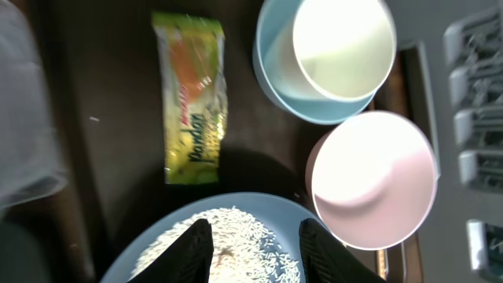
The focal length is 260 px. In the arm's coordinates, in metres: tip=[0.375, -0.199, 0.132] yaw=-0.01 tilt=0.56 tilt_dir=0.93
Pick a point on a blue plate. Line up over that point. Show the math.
Blue plate: pixel (141, 244)
Spot straight below the gripper: (199, 179)
Error right in the image ≈ -0.046 m
Error up in the image ≈ -0.045 m
Image right, in the arm's axes = (cos(yaw), sin(yaw)) = (cos(-0.01), sin(-0.01)) = (1.000, -0.010)
Image up, in the arm's axes = (-sin(yaw), cos(yaw)) = (0.010, 1.000)
Move = error right · image right + error up · image up = -0.046 · (1.000, -0.010) + (-0.045) · (0.010, 1.000) = (-0.046, -0.045) m
Goal = tip + move = (0.375, -0.199) + (-0.046, -0.045) = (0.329, -0.244) m
Length of the move = √((-0.046)² + (-0.045)²) = 0.064 m
Already lined up (within 0.02 m)? 0.064 ≥ 0.02, so no
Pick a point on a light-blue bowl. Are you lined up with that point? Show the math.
Light-blue bowl: pixel (277, 23)
Spot straight below the gripper: (199, 179)
Error right in the image ≈ 0.054 m
Error up in the image ≈ 0.125 m
Image right, in the arm's axes = (cos(yaw), sin(yaw)) = (cos(-0.01), sin(-0.01)) = (1.000, -0.010)
Image up, in the arm's axes = (-sin(yaw), cos(yaw)) = (0.010, 1.000)
Move = error right · image right + error up · image up = 0.054 · (1.000, -0.010) + 0.125 · (0.010, 1.000) = (0.055, 0.124) m
Goal = tip + move = (0.375, -0.199) + (0.055, 0.124) = (0.430, -0.075) m
Length of the move = √(0.055² + 0.124²) = 0.136 m
Lined up (within 0.02 m)? 0.136 ≥ 0.02, so no
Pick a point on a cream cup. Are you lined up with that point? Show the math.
Cream cup: pixel (344, 47)
Spot straight below the gripper: (199, 179)
Error right in the image ≈ 0.097 m
Error up in the image ≈ 0.104 m
Image right, in the arm's axes = (cos(yaw), sin(yaw)) = (cos(-0.01), sin(-0.01)) = (1.000, -0.010)
Image up, in the arm's axes = (-sin(yaw), cos(yaw)) = (0.010, 1.000)
Move = error right · image right + error up · image up = 0.097 · (1.000, -0.010) + 0.104 · (0.010, 1.000) = (0.098, 0.103) m
Goal = tip + move = (0.375, -0.199) + (0.098, 0.103) = (0.473, -0.096) m
Length of the move = √(0.098² + 0.103²) = 0.142 m
Lined up (within 0.02 m)? 0.142 ≥ 0.02, so no
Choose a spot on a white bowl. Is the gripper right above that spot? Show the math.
White bowl: pixel (373, 181)
Spot straight below the gripper: (199, 179)
Error right in the image ≈ 0.181 m
Error up in the image ≈ -0.009 m
Image right, in the arm's axes = (cos(yaw), sin(yaw)) = (cos(-0.01), sin(-0.01)) = (1.000, -0.010)
Image up, in the arm's axes = (-sin(yaw), cos(yaw)) = (0.010, 1.000)
Move = error right · image right + error up · image up = 0.181 · (1.000, -0.010) + (-0.009) · (0.010, 1.000) = (0.181, -0.011) m
Goal = tip + move = (0.375, -0.199) + (0.181, -0.011) = (0.556, -0.210) m
Length of the move = √(0.181² + (-0.011)²) = 0.181 m
Lined up (within 0.02 m)? 0.181 ≥ 0.02, so no
